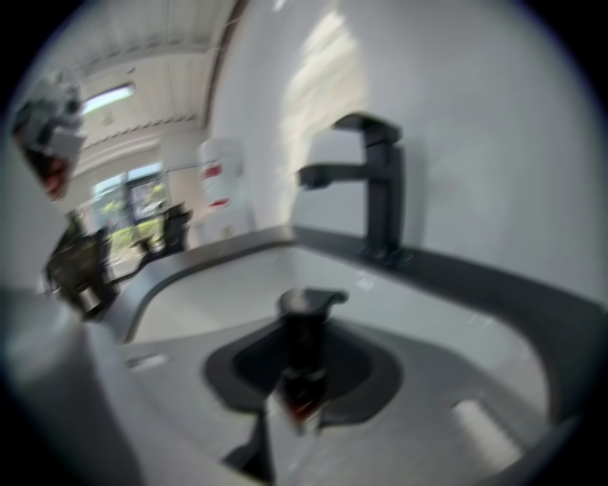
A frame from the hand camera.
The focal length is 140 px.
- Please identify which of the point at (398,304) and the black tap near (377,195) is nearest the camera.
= point at (398,304)
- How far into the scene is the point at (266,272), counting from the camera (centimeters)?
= 30
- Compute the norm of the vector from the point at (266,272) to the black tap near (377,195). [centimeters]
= 26
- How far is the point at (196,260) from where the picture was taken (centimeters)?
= 26
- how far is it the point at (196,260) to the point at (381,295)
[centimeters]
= 35
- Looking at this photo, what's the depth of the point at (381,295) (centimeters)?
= 16
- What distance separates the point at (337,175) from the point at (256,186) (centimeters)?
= 69
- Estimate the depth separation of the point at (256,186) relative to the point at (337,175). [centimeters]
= 59
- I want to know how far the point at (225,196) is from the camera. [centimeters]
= 82
